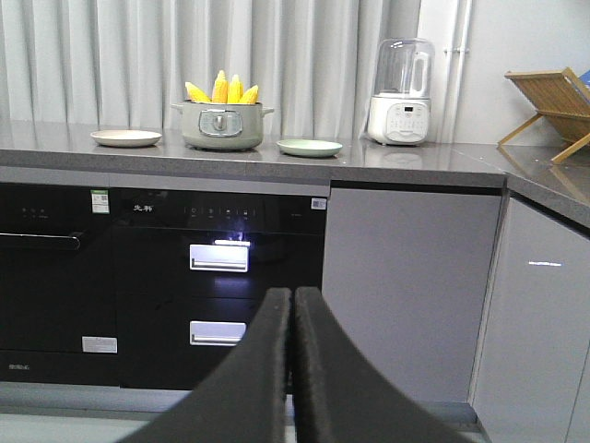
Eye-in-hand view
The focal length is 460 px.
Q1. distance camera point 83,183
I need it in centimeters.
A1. 122.7

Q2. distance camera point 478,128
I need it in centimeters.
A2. 181.3

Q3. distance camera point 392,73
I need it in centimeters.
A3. 167.4

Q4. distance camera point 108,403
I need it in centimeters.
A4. 142.1

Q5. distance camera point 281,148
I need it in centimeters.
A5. 132.3

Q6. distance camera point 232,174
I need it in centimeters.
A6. 122.2

